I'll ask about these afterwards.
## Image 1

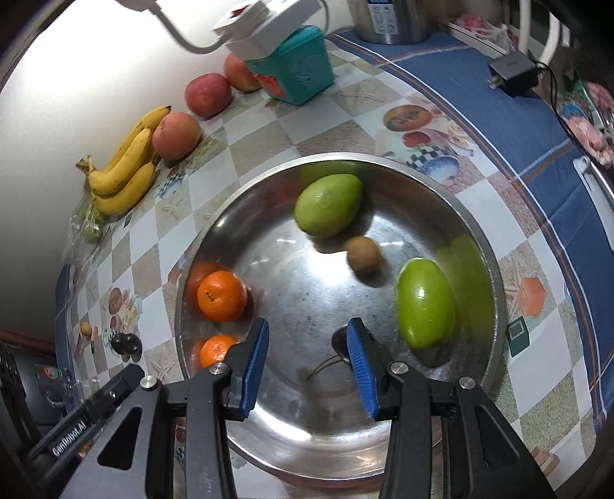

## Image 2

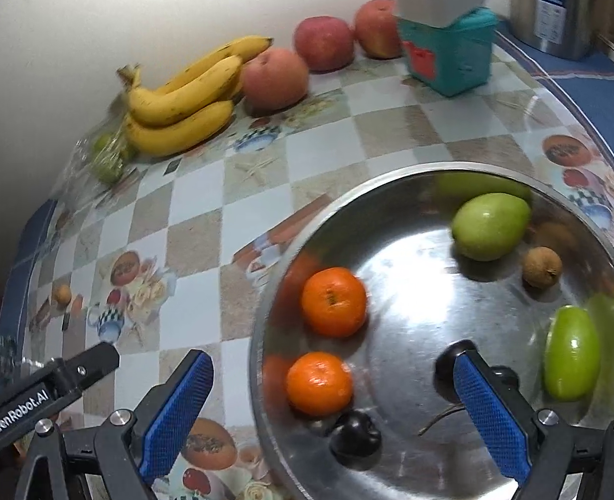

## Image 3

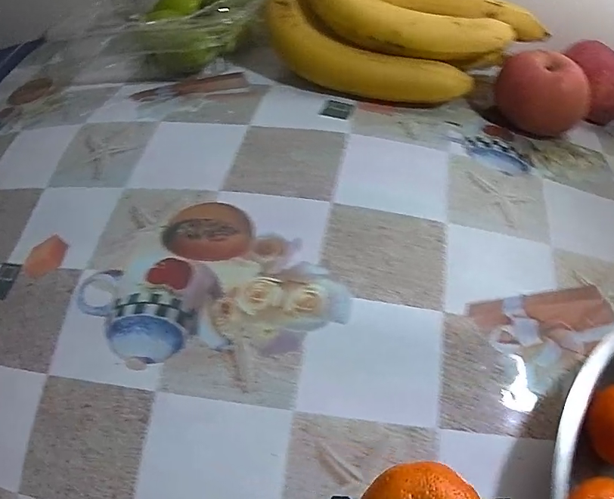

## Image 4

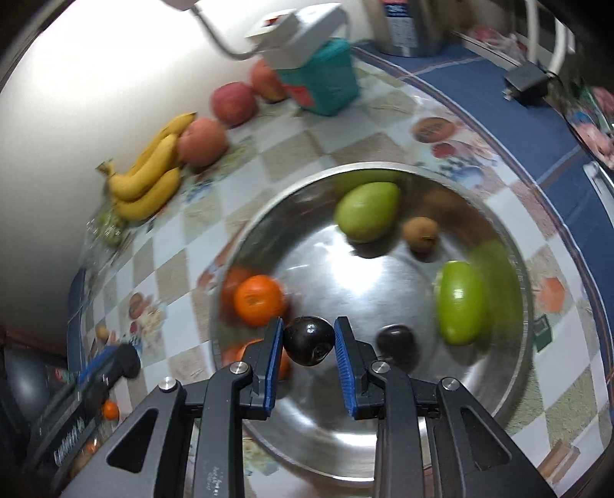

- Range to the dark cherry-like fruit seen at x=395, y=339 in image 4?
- ~135 mm
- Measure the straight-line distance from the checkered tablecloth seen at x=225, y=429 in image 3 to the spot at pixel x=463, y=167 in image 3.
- ~216 mm
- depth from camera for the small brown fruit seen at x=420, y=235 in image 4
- ~148 mm
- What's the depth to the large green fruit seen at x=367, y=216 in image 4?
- ~157 mm
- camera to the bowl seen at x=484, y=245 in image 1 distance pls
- ~111 mm
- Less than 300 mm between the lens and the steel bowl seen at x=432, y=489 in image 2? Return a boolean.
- true
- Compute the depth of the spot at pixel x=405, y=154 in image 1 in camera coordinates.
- ~175 mm
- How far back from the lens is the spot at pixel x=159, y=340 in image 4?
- ~242 mm
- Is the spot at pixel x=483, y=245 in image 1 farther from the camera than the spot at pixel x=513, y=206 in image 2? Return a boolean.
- false
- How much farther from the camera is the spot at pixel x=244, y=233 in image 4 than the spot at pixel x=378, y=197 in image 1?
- 27 mm
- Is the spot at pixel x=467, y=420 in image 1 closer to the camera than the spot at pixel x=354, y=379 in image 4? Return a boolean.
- true
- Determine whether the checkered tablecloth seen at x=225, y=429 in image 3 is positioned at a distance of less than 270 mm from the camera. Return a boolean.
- true
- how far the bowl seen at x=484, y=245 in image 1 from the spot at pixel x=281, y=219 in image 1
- ~154 mm
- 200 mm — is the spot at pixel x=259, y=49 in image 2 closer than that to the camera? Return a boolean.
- false
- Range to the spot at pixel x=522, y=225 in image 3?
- ~266 mm
